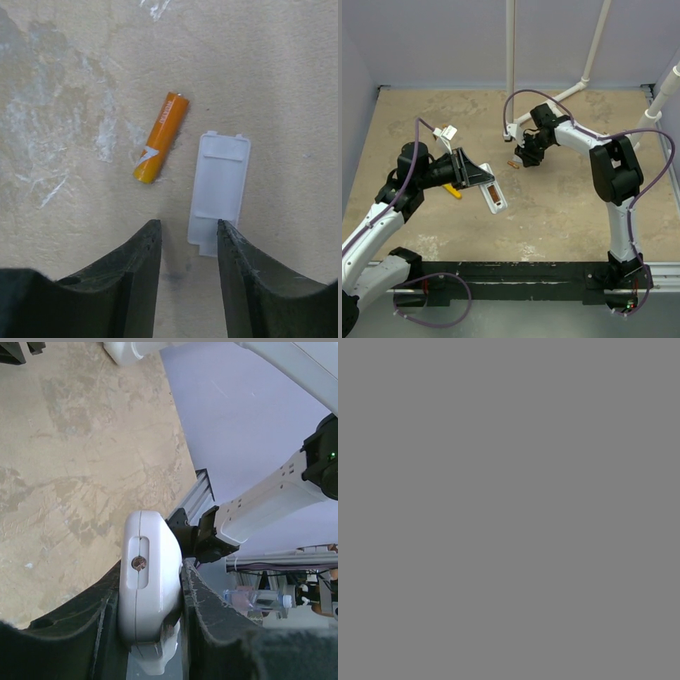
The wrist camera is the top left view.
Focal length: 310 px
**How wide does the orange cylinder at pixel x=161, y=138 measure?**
~1.1 cm

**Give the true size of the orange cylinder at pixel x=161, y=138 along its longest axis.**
~4.3 cm

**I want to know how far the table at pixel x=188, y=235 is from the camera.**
~15.6 cm

